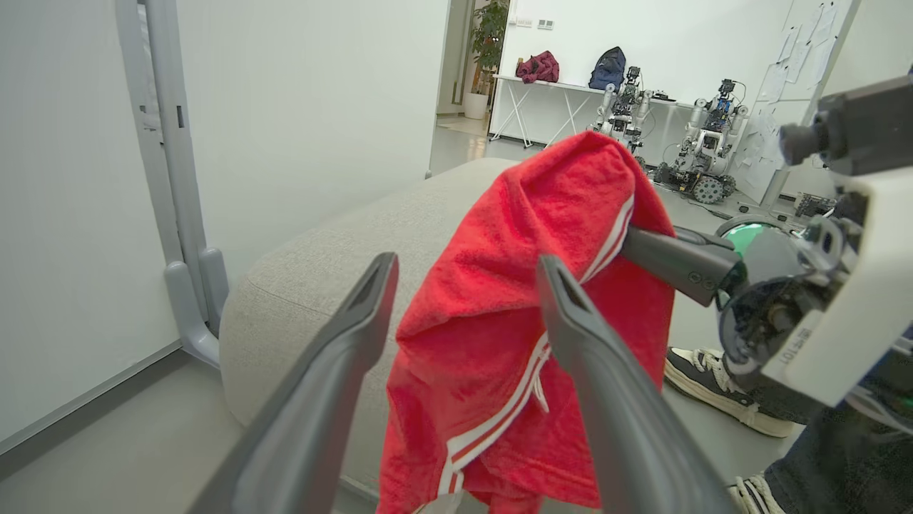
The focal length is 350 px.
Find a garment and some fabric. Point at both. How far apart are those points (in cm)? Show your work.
Garment: pixel (540, 68), depth ≈ 367.3 cm
Fabric: pixel (607, 73), depth ≈ 345.7 cm
Difference across the image ≈ 64.0 cm
Depth difference = 367.3 − 345.7 = 21.6 cm
Total distance = √(difference across the image² + depth difference²) = √(64.0² + 21.6²) = 67.5 cm
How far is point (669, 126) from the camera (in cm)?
325.3
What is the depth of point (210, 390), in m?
0.641
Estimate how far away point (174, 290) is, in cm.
60.5
